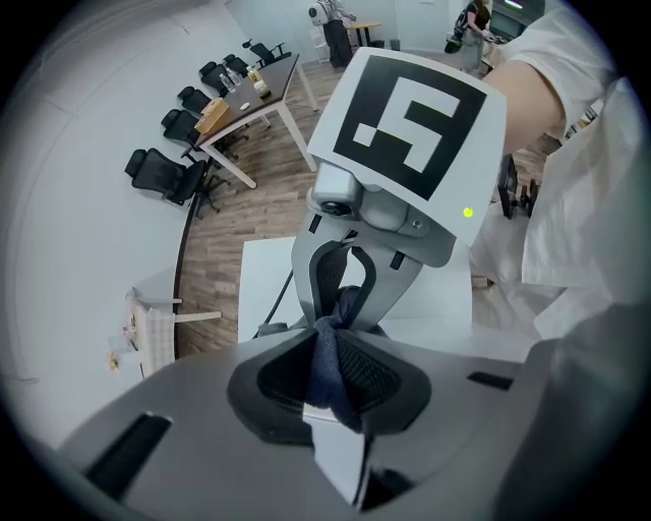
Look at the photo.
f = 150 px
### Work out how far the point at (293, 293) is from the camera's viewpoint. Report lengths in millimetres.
379 millimetres

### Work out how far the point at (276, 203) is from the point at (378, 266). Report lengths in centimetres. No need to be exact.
148 centimetres

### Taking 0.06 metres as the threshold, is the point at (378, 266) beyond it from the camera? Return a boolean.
true

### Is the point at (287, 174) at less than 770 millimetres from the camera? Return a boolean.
false

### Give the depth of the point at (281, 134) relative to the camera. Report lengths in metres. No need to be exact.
1.62 metres

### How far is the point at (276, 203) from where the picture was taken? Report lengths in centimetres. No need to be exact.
140 centimetres

